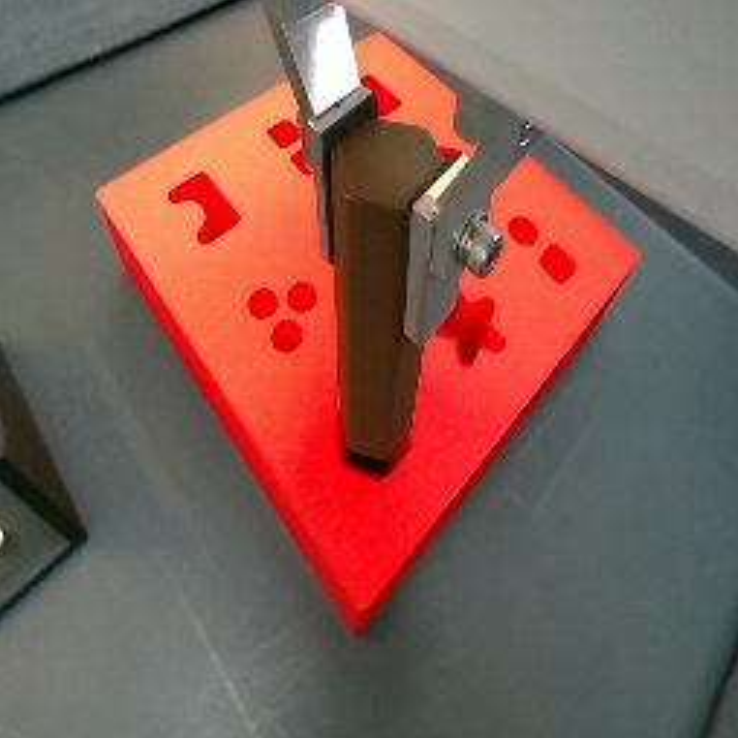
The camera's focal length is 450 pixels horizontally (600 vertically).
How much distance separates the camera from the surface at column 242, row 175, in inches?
10.6 inches.
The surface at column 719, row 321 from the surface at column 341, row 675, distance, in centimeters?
31.6 centimeters.
